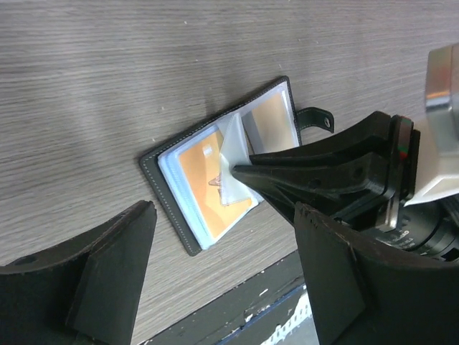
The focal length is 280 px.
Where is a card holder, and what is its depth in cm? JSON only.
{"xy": [262, 125], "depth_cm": 25.4}
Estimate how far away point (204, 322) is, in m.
0.284
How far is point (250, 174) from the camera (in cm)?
22.6
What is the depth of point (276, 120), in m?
0.263
